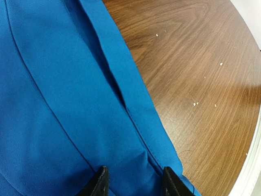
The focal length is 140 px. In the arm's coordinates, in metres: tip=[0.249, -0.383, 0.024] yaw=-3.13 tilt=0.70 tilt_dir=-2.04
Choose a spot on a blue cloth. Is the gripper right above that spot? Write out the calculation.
Blue cloth: at (61, 102)
Where the gripper would land: (130, 169)
Error right in the picture ≈ -0.055 m
Error up in the picture ≈ 0.052 m
Picture right, in the arm's axes = (cos(yaw), sin(yaw)) = (cos(-3.13), sin(-3.13)) = (-1.000, -0.012)
Picture up, in the arm's axes = (-sin(yaw), cos(yaw)) = (0.012, -1.000)
Move = error right · picture right + error up · picture up = -0.055 · (-1.000, -0.012) + 0.052 · (0.012, -1.000) = (0.056, -0.051) m
Goal = tip + move = (0.249, -0.383) + (0.056, -0.051) = (0.305, -0.434) m
Distance to move = √(0.056² + (-0.051)²) = 0.076 m
Lined up (within 0.02 m)? 0.076 ≥ 0.02, so no
